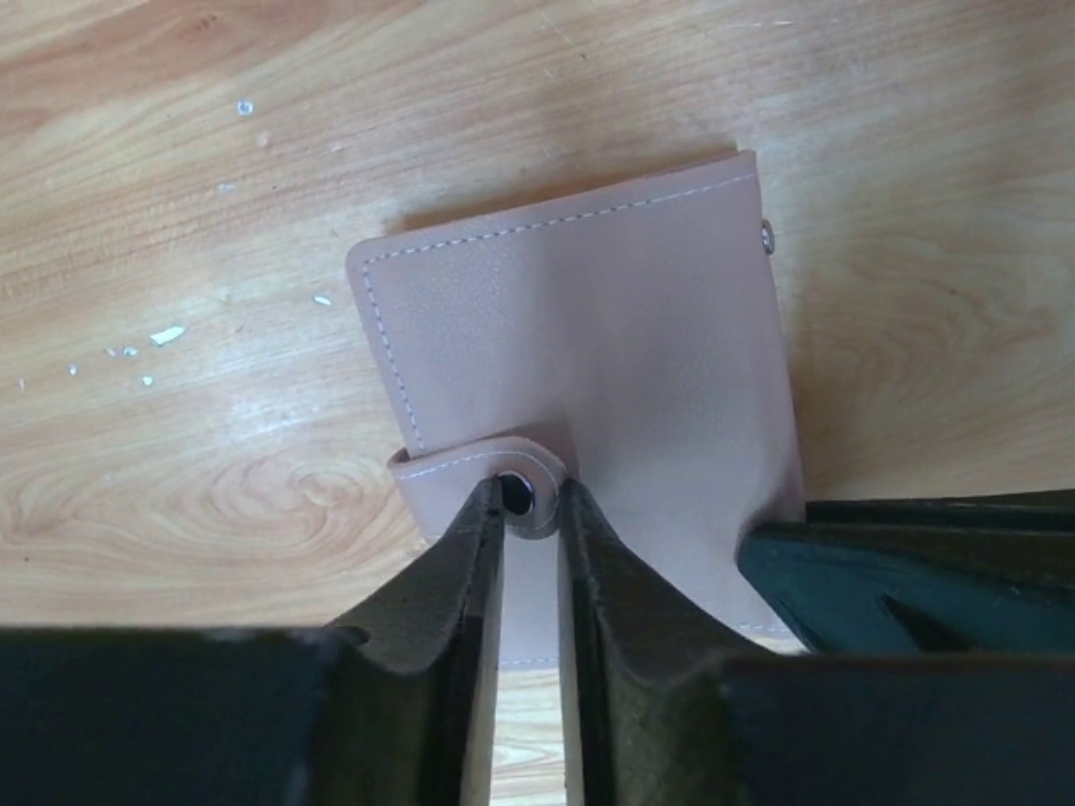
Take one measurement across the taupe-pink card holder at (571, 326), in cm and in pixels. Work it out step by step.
Real span: about 8.1 cm
Opposite edges: (394, 473), (788, 387)
Apparent span = sqrt((788 - 394)^2 + (473 - 387)^2) = 403 px
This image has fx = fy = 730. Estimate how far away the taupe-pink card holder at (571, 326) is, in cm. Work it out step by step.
Distance = focal length * real span / apparent span = 730 * 8.1 / 403 = 14.7 cm
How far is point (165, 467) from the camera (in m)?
0.177
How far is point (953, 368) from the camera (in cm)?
15.0
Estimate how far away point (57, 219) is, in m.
0.154
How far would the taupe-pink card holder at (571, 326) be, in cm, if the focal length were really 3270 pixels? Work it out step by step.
Distance = focal length * real span / apparent span = 3270 * 8.1 / 403 = 65.7 cm
